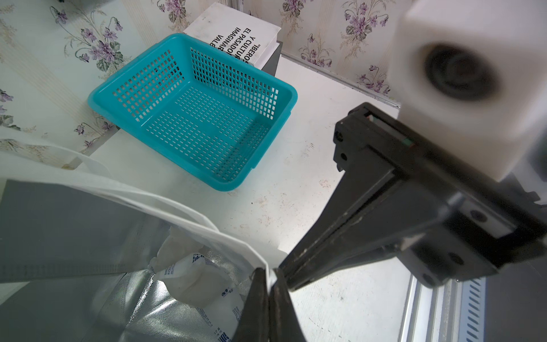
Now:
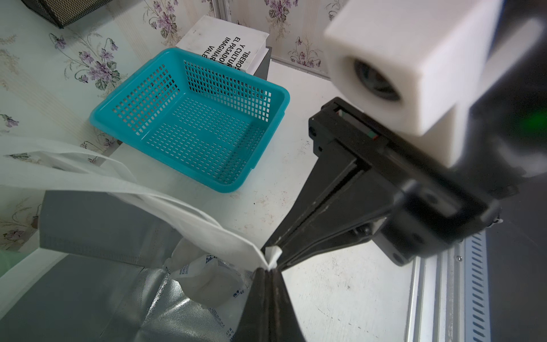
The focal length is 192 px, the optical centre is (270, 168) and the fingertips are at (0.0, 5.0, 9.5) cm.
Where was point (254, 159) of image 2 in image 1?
[256, 157]
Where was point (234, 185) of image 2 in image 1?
[233, 184]
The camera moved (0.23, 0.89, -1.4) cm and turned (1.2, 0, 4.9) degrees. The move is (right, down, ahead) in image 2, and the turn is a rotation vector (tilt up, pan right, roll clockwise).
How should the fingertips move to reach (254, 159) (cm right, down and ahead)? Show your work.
In image 1: (256, 157)
Lens distortion: small
With the camera's turn undone = (256, 157) rotated by (-1.2, 0, -4.9) degrees = (255, 162)
Parallax in y = 162 - 159 = 3 px, too small to triangulate
Estimated depth ≈ 34.5 cm
Right of the camera = (x - centre x) × depth / focal length = (254 - 270) × 34.5 / 192 = -2.9 cm
Down from the camera = (y - centre y) × depth / focal length = (159 - 168) × 34.5 / 192 = -1.6 cm
From the fingertips = (right, down, depth) - fingertips = (-2.9, -1.6, 34.5) - (0.0, 5.0, 9.5) = (-2.9, -6.6, 25.0) cm
Would the fingertips close on that exact spot? no
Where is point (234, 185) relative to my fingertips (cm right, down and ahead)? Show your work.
In image 1: (233, 184)
Lens distortion: small
With the camera's turn undone = (233, 184) rotated by (-1.2, 0, -4.9) degrees = (235, 191)
Parallax in y = 191 - 185 = 6 px, too small to triangulate
Estimated depth ≈ 32.0 cm
Right of the camera ≈ -5.9 cm
Down from the camera ≈ 2.7 cm
From the fingertips = (right, down, depth) - fingertips = (-5.9, 2.7, 32.0) - (0.0, 5.0, 9.5) = (-5.9, -2.3, 22.5) cm
Would the fingertips close on that exact spot? no
